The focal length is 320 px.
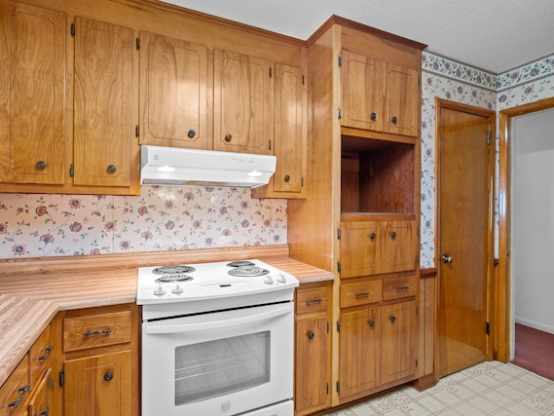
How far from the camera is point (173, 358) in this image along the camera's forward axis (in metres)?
1.52

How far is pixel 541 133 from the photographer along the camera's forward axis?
343 centimetres

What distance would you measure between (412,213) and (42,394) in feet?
7.24

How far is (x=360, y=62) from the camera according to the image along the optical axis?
6.68ft

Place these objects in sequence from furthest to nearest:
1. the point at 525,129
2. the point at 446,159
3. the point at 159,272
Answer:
the point at 525,129, the point at 446,159, the point at 159,272

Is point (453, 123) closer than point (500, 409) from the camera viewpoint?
No

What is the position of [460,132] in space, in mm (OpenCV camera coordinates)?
(1484, -609, 2594)

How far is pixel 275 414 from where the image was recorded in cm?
176

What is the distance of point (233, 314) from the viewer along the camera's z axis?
1.63 metres

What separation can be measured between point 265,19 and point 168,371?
2.04 m

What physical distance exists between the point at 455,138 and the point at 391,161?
2.01 ft

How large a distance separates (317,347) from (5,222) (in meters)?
1.91

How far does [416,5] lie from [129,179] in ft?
6.25

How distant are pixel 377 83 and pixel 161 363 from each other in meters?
2.05

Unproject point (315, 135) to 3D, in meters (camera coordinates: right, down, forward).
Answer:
(0.26, -0.49, 2.17)

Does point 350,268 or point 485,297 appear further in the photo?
point 485,297

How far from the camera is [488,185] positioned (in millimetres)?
2748

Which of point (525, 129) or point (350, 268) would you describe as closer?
point (350, 268)

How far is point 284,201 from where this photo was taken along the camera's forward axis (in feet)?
8.32

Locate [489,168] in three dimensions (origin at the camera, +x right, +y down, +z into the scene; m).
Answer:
(1.82, -0.34, 2.75)

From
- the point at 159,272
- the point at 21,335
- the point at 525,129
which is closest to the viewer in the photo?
the point at 21,335

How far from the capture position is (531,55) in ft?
8.03

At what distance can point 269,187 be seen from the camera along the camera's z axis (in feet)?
6.98
